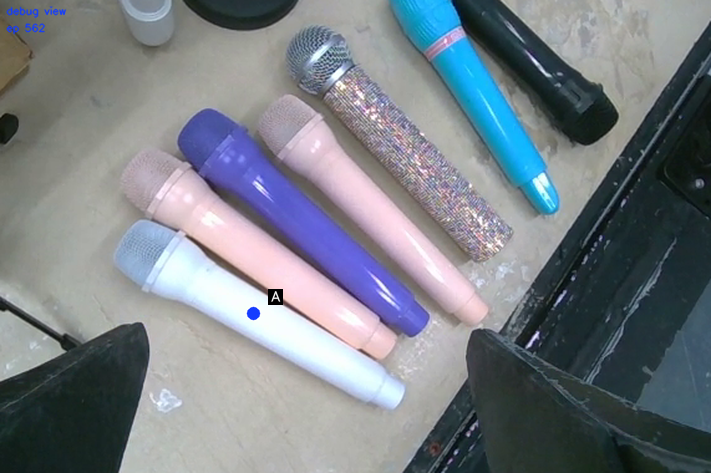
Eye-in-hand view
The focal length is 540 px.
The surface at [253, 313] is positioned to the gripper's left.
